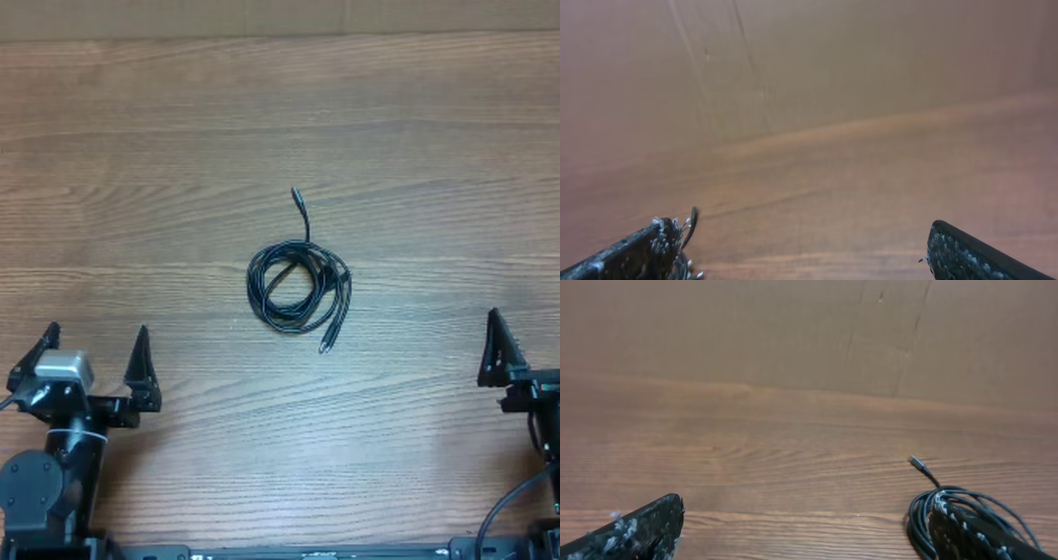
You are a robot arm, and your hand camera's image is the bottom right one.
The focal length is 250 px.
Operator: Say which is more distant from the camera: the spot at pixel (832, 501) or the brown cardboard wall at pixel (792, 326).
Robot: The brown cardboard wall at pixel (792, 326).
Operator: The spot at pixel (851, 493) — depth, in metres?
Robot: Around 0.342 metres.
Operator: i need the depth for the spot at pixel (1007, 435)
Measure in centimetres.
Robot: Around 54.6 centimetres.
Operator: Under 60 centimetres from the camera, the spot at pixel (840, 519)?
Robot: Yes.
